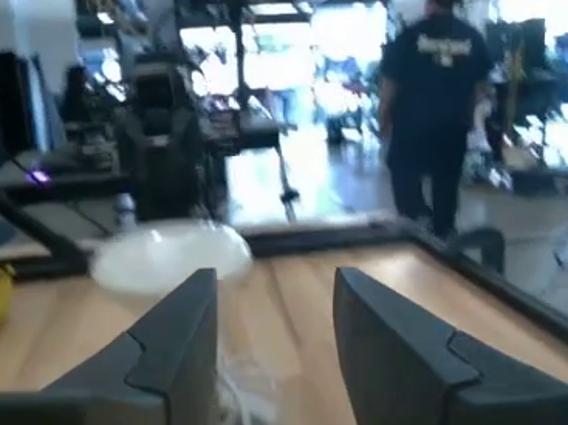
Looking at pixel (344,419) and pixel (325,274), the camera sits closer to pixel (344,419).
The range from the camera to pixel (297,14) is 467.7 cm.
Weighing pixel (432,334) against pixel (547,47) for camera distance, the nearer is pixel (432,334).
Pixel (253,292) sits 64.0 cm from the camera.
